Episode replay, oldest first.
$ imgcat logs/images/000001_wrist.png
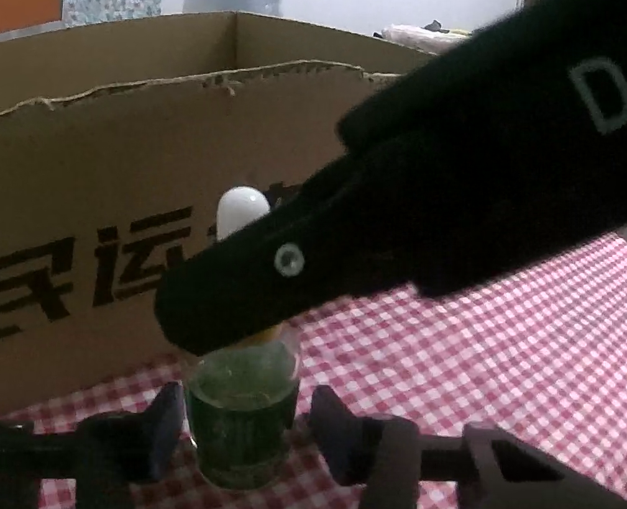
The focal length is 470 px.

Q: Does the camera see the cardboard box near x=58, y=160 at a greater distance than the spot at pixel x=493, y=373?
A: no
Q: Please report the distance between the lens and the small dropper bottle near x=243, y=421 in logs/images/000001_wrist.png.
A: ~110 mm
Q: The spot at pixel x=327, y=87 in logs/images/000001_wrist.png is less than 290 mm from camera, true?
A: yes
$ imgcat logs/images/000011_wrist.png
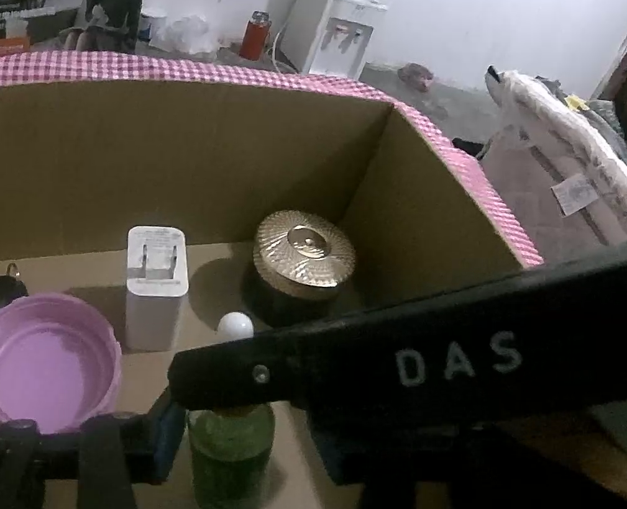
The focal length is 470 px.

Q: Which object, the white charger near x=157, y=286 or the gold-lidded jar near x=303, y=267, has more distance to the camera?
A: the gold-lidded jar
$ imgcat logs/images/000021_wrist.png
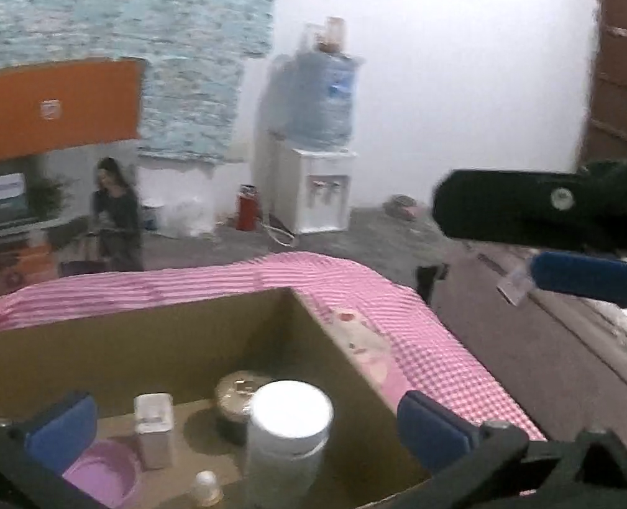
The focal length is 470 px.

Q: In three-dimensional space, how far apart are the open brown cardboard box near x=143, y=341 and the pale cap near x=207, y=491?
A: ~152 mm
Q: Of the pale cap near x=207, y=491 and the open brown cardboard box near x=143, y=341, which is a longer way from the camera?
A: the open brown cardboard box
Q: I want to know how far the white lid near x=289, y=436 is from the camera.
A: ~259 mm
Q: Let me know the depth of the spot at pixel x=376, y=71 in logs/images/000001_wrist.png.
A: ~223 mm
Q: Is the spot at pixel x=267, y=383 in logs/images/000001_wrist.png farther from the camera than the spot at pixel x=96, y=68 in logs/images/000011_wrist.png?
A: no
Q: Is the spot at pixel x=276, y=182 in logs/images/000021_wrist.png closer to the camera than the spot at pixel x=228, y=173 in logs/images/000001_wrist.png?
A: no
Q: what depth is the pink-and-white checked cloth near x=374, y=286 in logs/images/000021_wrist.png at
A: ~636 mm
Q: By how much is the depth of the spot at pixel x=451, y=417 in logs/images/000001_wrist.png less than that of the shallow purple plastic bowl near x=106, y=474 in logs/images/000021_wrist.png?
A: 144 mm
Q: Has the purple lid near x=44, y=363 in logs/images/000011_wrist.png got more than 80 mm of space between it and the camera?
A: yes
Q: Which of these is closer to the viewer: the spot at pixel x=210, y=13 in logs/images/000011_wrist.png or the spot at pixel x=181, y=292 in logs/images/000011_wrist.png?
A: the spot at pixel x=181, y=292 in logs/images/000011_wrist.png
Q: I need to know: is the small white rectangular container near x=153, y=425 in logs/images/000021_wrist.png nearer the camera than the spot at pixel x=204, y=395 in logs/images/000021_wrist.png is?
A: yes
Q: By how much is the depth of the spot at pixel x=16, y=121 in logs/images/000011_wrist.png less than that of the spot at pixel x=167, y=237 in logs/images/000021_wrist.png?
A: 1581 mm
